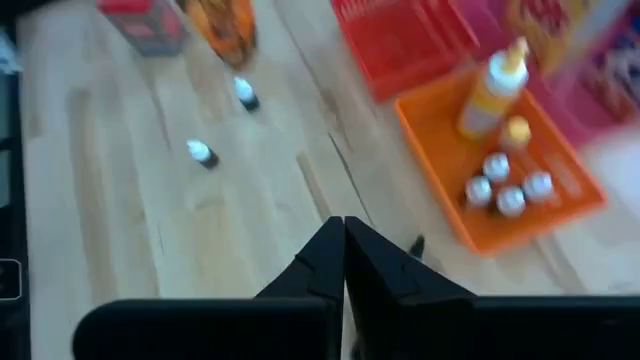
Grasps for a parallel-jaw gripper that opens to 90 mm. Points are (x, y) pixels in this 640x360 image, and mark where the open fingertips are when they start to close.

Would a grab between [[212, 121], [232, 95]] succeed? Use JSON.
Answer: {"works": false, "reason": "finger_hits_object"}

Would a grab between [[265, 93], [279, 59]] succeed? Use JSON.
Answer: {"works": false, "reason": "misses"}

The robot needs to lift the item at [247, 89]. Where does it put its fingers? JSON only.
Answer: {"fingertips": [[235, 108], [264, 92]]}

